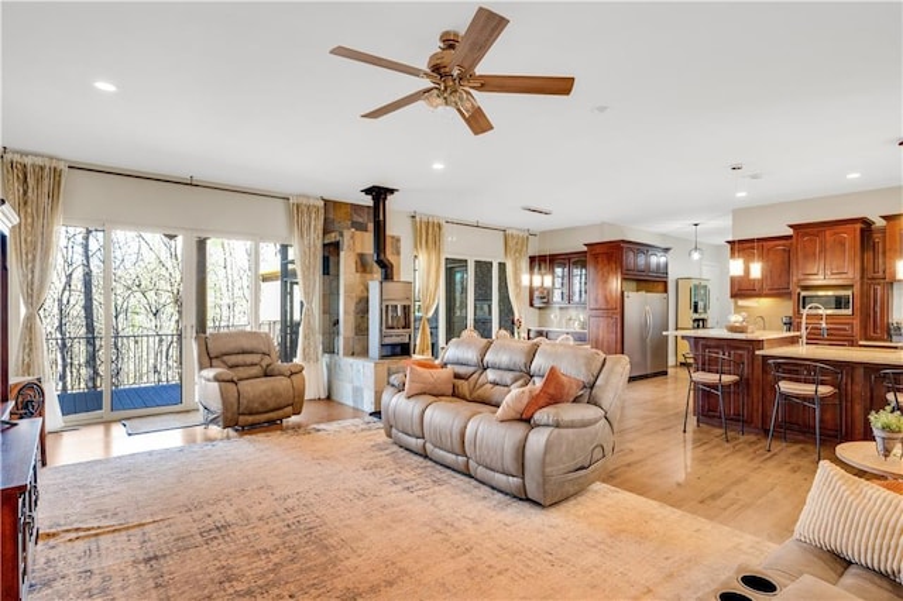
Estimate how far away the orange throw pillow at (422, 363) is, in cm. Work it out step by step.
Opposite edges: (406, 364), (440, 364)
Physical size ≈ 32.8 cm
Apparent size = 440 - 406 = 34 px
Focal length ≈ 470 px
Depth = focal length · physical size / apparent size = 470 · 32.8 / 34 = 453.4 cm
